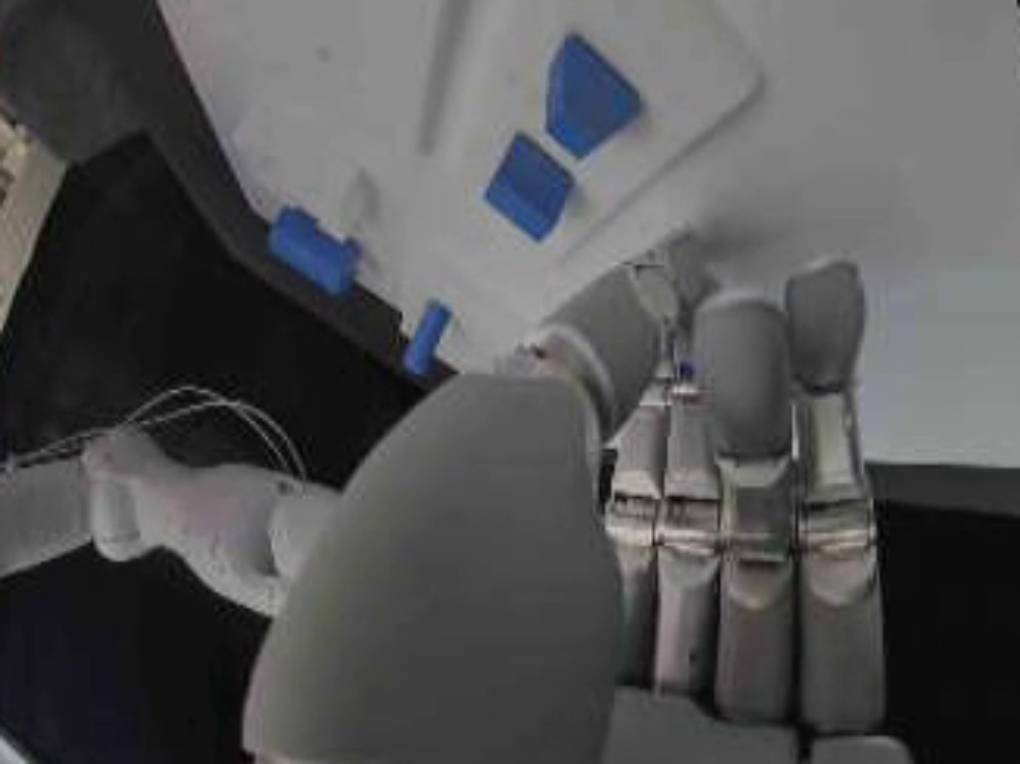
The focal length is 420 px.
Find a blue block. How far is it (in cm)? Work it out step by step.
Location: (587, 101)
Edge pixels: (549, 68), (613, 132)
Size in pixels = √((613 − 549)² + (132 − 68)²) = 91 px
Real size ≈ 1.8 cm
Depth = focal length × real size / size in pixels = 420 × 1.8 / 91 = 8.3 cm
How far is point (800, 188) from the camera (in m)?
0.096
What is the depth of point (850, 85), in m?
0.068
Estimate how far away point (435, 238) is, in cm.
20.4
